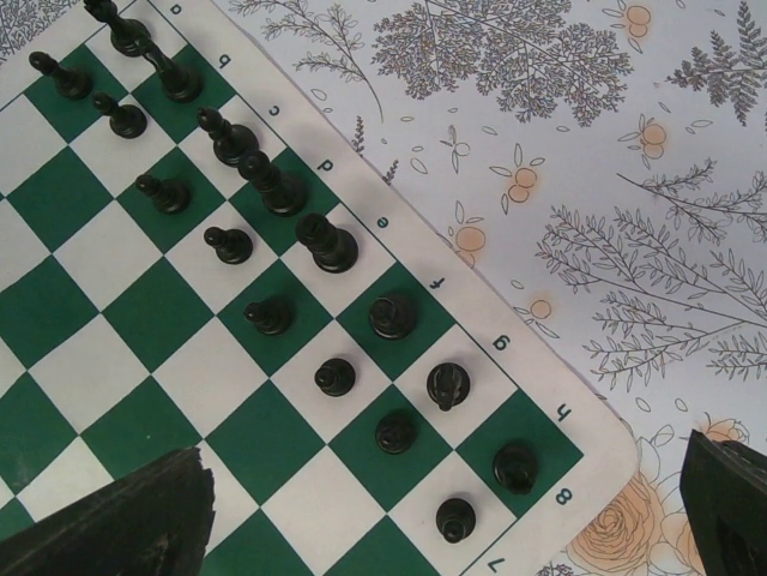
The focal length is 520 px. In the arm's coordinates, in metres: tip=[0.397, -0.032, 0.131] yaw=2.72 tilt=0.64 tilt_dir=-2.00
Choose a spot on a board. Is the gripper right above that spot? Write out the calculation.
Board: pixel (107, 366)
Spot straight below the gripper: (460, 433)
Gap right in the image ≈ -0.153 m
Gap up in the image ≈ 0.028 m
Image right, in the arm's axes = (cos(yaw), sin(yaw)) = (cos(2.72), sin(2.72)) = (-0.912, 0.409)
Image up, in the arm's axes = (-sin(yaw), cos(yaw)) = (-0.409, -0.912)
Move = gap right × image right + gap up × image up = -0.153 × (-0.912, 0.409) + 0.028 × (-0.409, -0.912) = (0.128, -0.088) m
Target = tip + move = (0.397, -0.032) + (0.128, -0.088) = (0.525, -0.120) m
Length of the move = √(0.128² + (-0.088)²) = 0.155 m
Lined up (within 0.02 m)? 0.155 ≥ 0.02, so no
